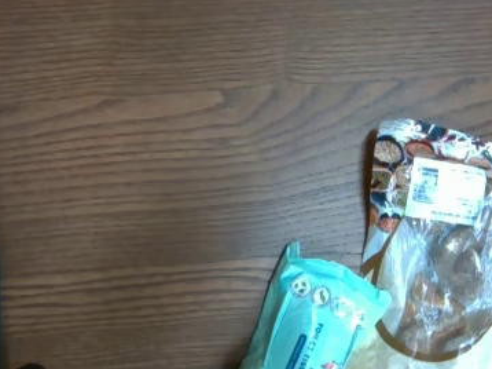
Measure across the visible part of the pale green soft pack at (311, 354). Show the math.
True span ≈ 6.4 cm
Edges: (256, 329), (342, 368)
Apparent span = √((342 − 256)² + (368 − 329)²) = 94 px
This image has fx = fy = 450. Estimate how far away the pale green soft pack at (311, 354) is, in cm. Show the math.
Depth = focal length × true span ÷ apparent span = 450 × 6.4 ÷ 94 = 30.6 cm
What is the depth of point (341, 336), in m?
0.29
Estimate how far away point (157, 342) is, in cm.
31.4
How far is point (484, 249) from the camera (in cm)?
29.8
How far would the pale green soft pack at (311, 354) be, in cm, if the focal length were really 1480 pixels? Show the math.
Depth = focal length × true span ÷ apparent span = 1480 × 6.4 ÷ 94 = 100.8 cm
